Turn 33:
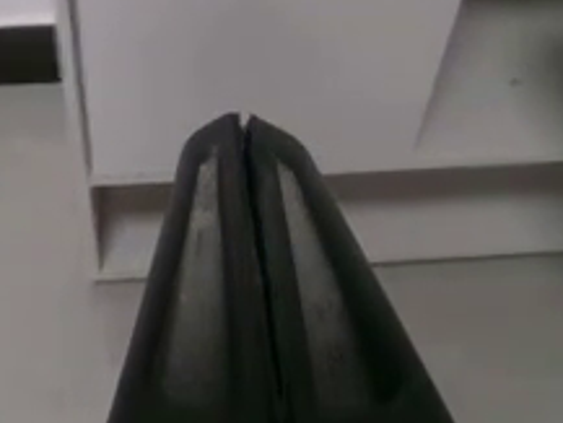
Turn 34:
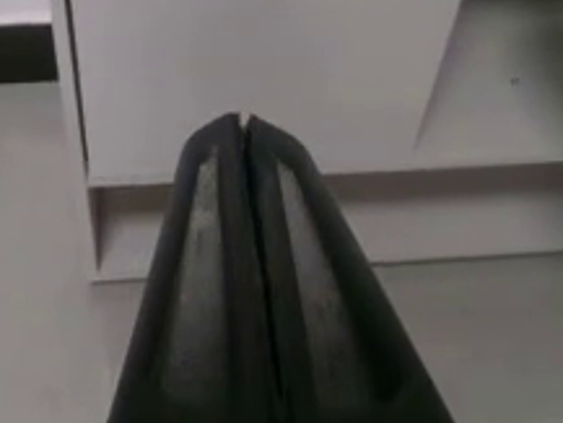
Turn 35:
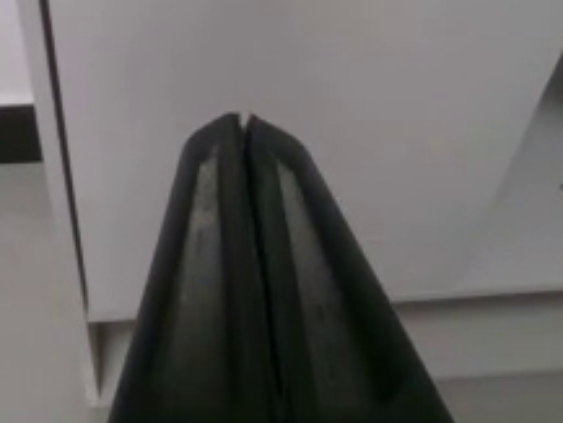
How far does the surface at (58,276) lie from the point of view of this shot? Its depth is about 581mm.
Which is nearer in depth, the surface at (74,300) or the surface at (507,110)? The surface at (507,110), I think.
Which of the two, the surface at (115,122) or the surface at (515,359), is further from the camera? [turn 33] Probably the surface at (515,359).
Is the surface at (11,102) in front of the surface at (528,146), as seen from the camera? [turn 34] no
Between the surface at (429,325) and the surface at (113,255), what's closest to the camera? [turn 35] It's the surface at (113,255).
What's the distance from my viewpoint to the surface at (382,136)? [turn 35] About 363mm.
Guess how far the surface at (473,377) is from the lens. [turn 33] The surface at (473,377) sits about 604mm away.
